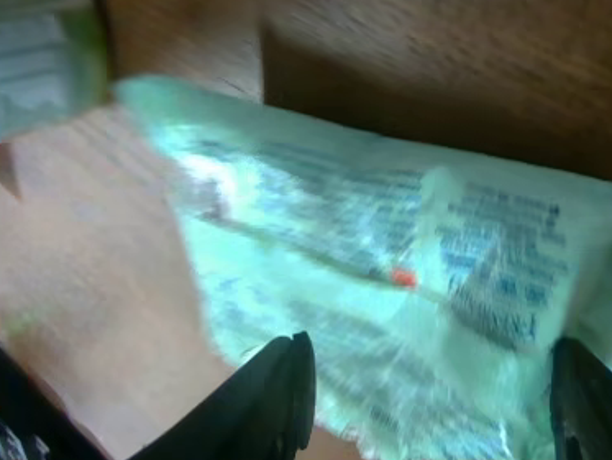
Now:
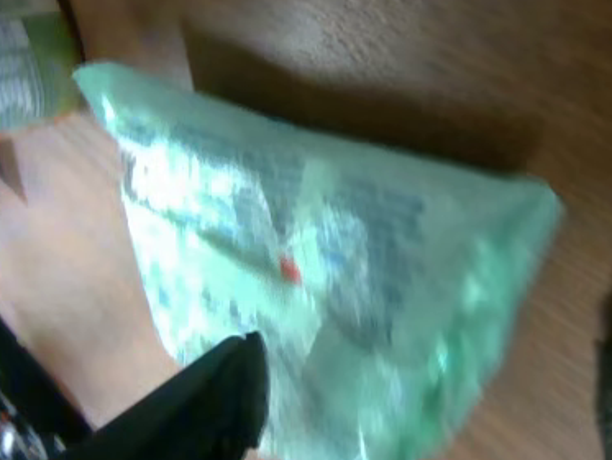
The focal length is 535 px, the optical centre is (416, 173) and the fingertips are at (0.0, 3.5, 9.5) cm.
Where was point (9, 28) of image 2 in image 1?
[42, 23]
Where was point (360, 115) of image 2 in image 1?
[444, 120]
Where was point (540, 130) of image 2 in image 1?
out of view
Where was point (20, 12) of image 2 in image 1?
[54, 5]
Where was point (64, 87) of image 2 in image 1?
[95, 83]
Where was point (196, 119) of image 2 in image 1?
[283, 134]
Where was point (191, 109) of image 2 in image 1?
[274, 124]
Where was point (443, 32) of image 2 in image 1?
[546, 43]
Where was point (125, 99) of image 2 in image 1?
[193, 114]
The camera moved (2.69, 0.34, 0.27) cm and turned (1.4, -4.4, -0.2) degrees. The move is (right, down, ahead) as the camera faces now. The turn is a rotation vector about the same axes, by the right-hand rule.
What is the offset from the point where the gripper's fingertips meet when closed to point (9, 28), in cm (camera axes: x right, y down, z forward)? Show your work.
In image 1: (42, 23)
Lens distortion: small
Without the rotation = (42, 23) rotated by (-1.4, 4.4, 0.2) degrees = (103, 43)
Parallax in x = 103 - 9 = 94 px
Pixels from centre = 103 - 416 = -313 px
Depth = (focal length × move right - pixels from centre × move ahead) / parallax = (535 × 2.69 - (-313) × 0.27) / 94 = (1439.15 - (-84.51)) / 94 = 1523.66 / 94 = 16.2 cm
Right of the camera ≈ -12.5 cm
Down from the camera ≈ -4.5 cm
Offset = (right, down, depth) - fingertips = (-12.5, -4.5, 16.2) - (0.0, 3.5, 9.5) = (-12.5, -8.0, 6.7) cm
Would closing now pinch that exact spot? no
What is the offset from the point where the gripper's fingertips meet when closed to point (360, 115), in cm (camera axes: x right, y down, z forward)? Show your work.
In image 1: (444, 120)
Lens distortion: small
Without the rotation = (444, 120) rotated by (-1.4, 4.4, 0.2) degrees = (486, 133)
Parallax in x = 486 - 360 = 126 px
Pixels from centre = 486 - 416 = 70 px
Depth = (focal length × move right - pixels from centre × move ahead) / parallax = (535 × 2.69 - 70 × 0.27) / 126 = (1439.15 - 18.9) / 126 = 1420.25 / 126 = 11.3 cm
Right of the camera = (x - centre x) × depth / focal length = (360 - 416) × 11.3 / 535 = -1.2 cm
Down from the camera = (y - centre y) × depth / focal length = (115 - 173) × 11.3 / 535 = -1.2 cm
Offset = (right, down, depth) - fingertips = (-1.2, -1.2, 11.3) - (0.0, 3.5, 9.5) = (-1.2, -4.7, 1.8) cm
Would closing now pinch that exact spot? no
